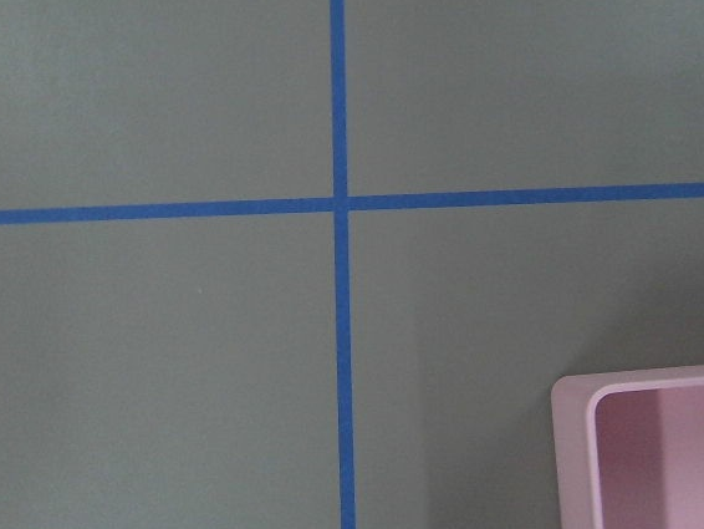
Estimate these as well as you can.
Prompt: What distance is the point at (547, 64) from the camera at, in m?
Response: 0.399

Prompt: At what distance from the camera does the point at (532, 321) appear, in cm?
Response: 38.9

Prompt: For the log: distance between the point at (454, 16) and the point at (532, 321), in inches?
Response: 8.6

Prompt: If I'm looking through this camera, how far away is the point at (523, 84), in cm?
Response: 40.0

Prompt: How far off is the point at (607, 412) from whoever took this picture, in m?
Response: 0.379

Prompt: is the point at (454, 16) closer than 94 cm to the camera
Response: yes

